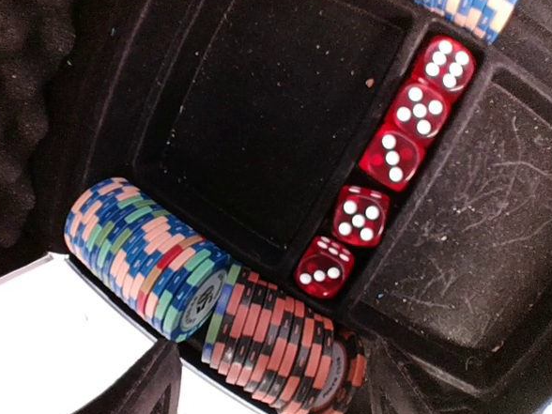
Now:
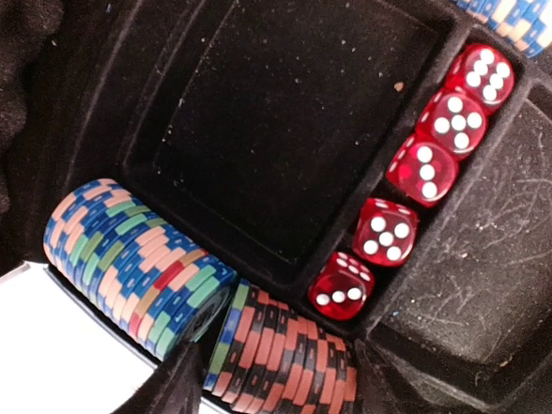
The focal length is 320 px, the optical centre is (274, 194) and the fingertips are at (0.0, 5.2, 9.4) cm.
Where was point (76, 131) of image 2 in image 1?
[90, 137]
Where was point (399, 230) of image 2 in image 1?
[370, 212]
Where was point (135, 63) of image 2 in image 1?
[138, 77]
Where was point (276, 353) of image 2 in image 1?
[262, 326]
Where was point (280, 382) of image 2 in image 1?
[265, 353]
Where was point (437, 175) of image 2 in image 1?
[401, 160]
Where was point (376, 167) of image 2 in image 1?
[349, 156]
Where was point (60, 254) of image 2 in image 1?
[78, 242]
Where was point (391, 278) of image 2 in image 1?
[369, 259]
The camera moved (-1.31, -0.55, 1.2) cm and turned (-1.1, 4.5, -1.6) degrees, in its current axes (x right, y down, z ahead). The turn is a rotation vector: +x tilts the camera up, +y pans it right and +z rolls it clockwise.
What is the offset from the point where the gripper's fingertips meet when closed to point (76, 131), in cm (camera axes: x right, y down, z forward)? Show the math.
Same point in image 1: (90, 137)
Lens distortion: large, but it mostly cancels out here
With the camera's turn undone = (90, 137) rotated by (1.1, -4.5, 1.6) degrees = (56, 122)
Parallax in x = 56 - 76 = -20 px
Pixels from centre = 56 - 274 = -218 px
Depth = (focal length * move right - pixels from centre * move ahead) / parallax = (320 * (-1.31) - (-218) * 1.2) / (-20) = (-419.2 - (-261.6)) / (-20) = -157.6 / (-20) = 7.9 cm
Right of the camera ≈ -5.7 cm
Down from the camera ≈ -1.8 cm
Offset = (right, down, depth) - fingertips = (-5.7, -1.8, 7.9) - (0.0, 5.2, 9.4) = (-5.7, -7.0, -1.5) cm
Between the fingers? no
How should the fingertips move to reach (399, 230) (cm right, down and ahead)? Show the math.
Same point in image 1: (370, 212)
Lens distortion: too large to triangulate
Depth ≈ 8.2 cm
Right of the camera ≈ 3.4 cm
Down from the camera ≈ 1.0 cm
Offset = (right, down, depth) - fingertips = (3.4, 1.0, 8.2) - (0.0, 5.2, 9.4) = (3.4, -4.2, -1.2) cm
Between the fingers? no
